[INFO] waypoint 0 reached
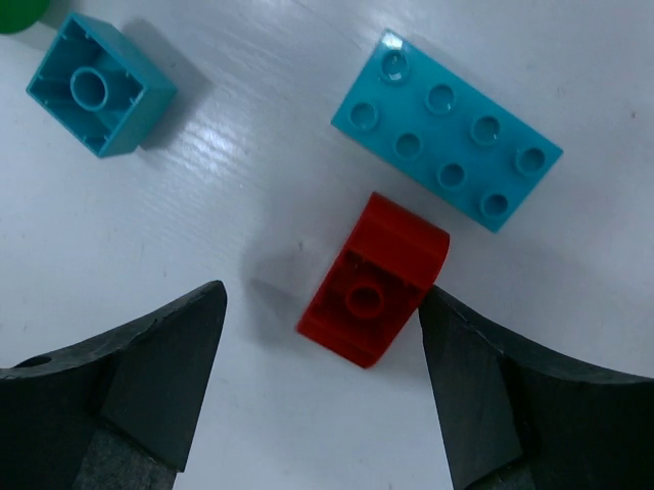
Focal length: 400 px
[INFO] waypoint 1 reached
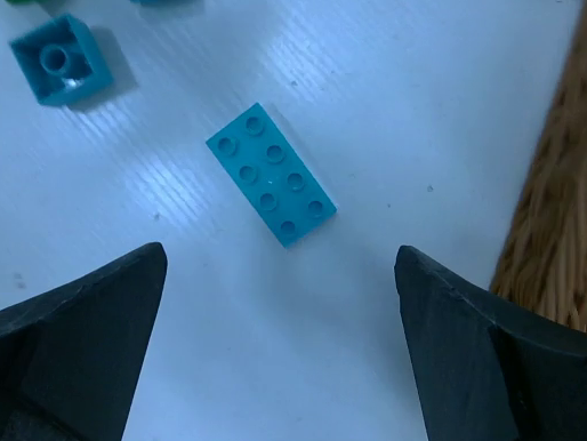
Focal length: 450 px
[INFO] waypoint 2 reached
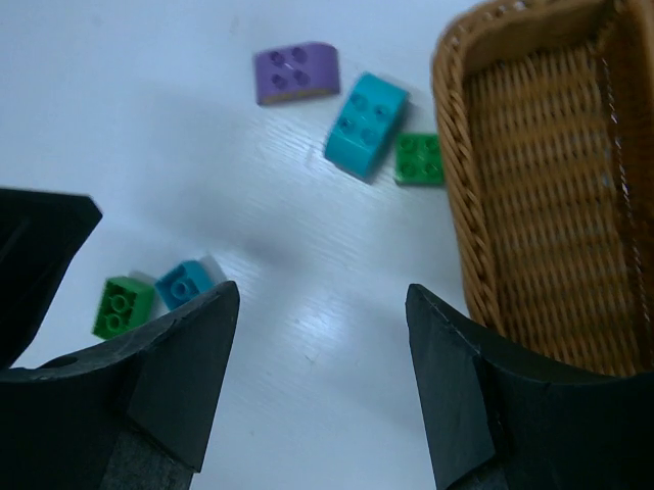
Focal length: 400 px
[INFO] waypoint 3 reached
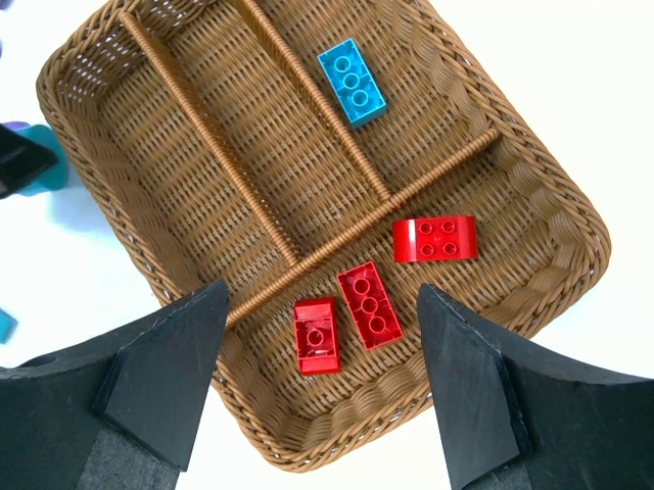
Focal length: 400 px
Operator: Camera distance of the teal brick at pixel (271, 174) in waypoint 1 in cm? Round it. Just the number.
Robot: 21
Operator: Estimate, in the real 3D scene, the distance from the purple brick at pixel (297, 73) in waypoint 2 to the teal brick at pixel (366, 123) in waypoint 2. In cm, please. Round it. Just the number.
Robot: 7
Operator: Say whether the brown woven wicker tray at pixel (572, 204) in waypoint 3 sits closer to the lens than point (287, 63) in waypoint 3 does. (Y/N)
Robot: Y
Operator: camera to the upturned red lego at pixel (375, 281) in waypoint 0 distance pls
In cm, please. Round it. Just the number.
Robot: 14
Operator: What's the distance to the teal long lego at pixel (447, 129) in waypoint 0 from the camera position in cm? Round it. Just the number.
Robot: 12
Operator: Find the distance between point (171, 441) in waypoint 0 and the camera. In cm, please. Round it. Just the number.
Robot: 10
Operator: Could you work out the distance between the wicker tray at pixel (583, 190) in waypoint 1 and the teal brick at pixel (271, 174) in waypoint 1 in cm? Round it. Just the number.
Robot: 13
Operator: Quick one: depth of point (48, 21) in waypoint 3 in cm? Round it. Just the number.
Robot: 40
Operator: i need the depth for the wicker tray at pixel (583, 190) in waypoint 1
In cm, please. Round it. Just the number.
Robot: 17
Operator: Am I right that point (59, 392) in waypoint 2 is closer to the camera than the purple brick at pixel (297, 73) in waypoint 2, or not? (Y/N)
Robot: Y
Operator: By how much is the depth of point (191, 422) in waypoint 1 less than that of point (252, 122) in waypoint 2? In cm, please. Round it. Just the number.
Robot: 5
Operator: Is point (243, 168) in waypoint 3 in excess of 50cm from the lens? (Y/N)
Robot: N
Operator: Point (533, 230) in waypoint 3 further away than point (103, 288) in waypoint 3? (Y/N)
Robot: N
